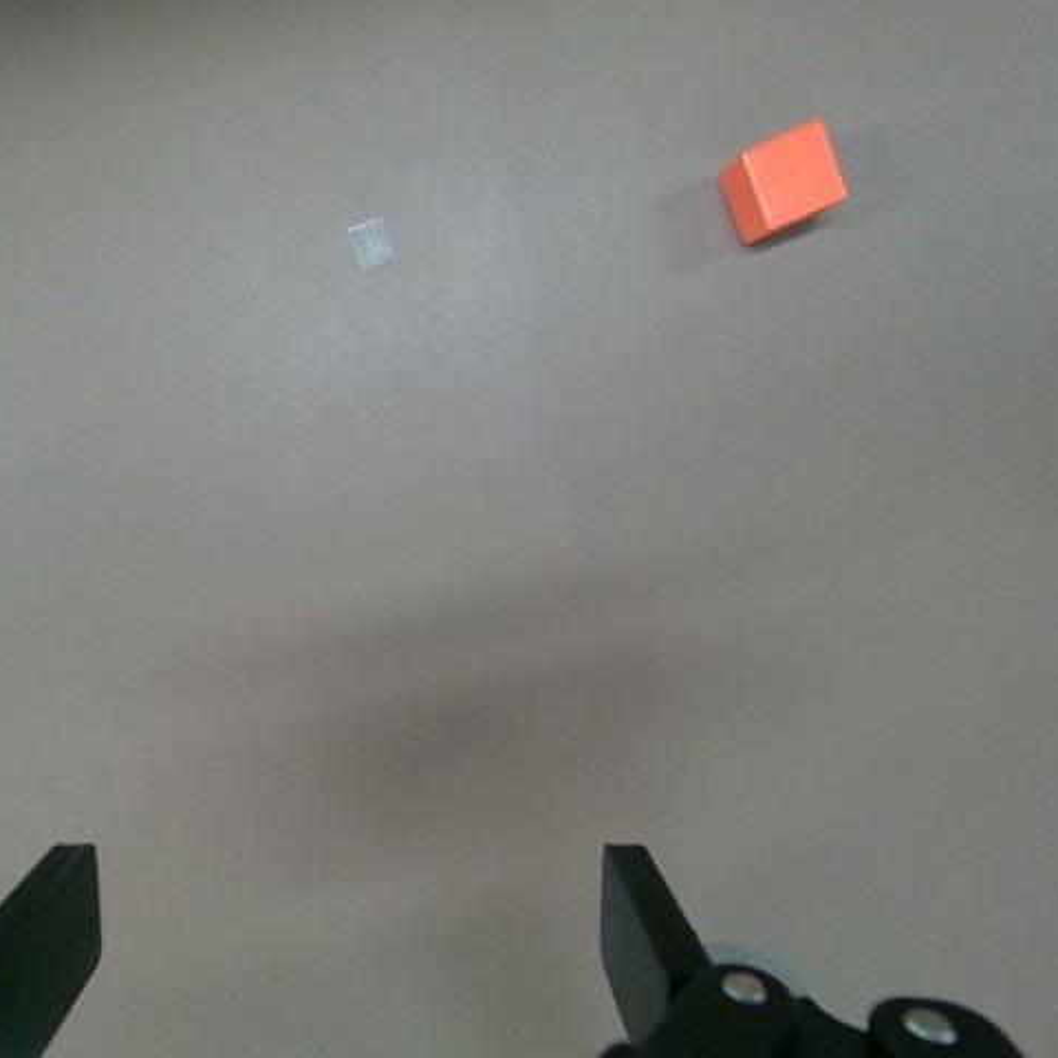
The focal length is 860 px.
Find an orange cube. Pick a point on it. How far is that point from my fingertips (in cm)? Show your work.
Where the fingertips would meet: pixel (354, 861), depth ≈ 16.4 cm
Orange cube: pixel (781, 184), depth ≈ 51.1 cm
Ahead = object depth − fingertip depth = 51.1 − 16.4 = 34.7 cm
Right of the fingertips ≈ 23.5 cm
Down from the fingertips ≈ -27.6 cm
Total distance = √(ahead² + right² + down²) = √(34.7² + 23.5² + (-27.6)²) = 50.2 cm
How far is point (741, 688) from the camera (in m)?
0.59
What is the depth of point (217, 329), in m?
0.58
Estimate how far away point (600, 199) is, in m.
0.56
